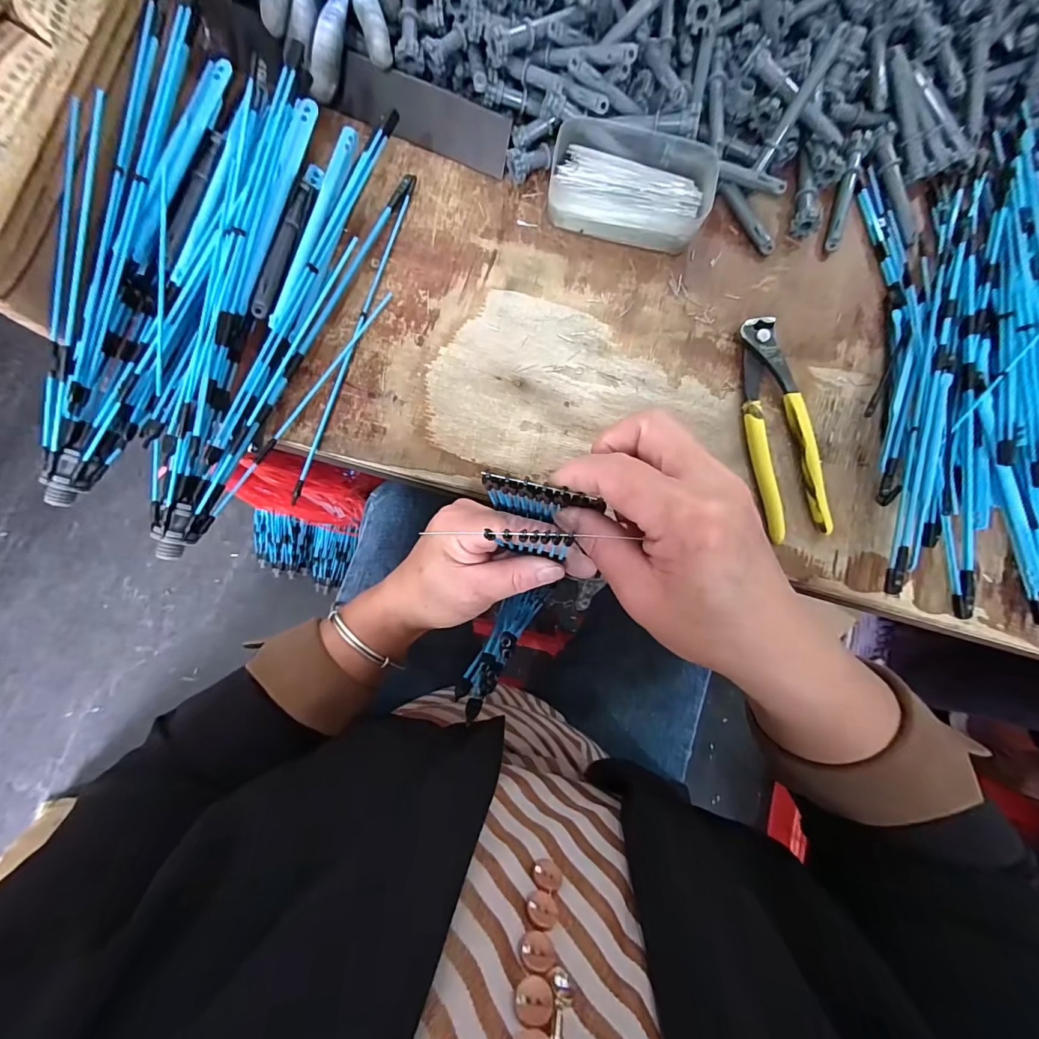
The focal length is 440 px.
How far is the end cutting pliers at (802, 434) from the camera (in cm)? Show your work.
Opposite edges: (773, 317), (821, 532)
Physical span across the view: about 16.5 cm
Span in the image = sqrt((821 - 773)^2 + (532 - 317)^2) = 220 px
Distance = focal length * physical span / span in the image = 440 * 16.5 / 220 = 33.0 cm
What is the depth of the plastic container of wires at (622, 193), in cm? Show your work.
Opposite edges: (551, 166), (713, 202)
Physical span across the view: about 12.5 cm
Span in the image = sqrt((713 - 551)^2 + (202 - 166)^2) = 166 px
Distance = focal length * physical span / span in the image = 440 * 12.5 / 166 = 33.1 cm
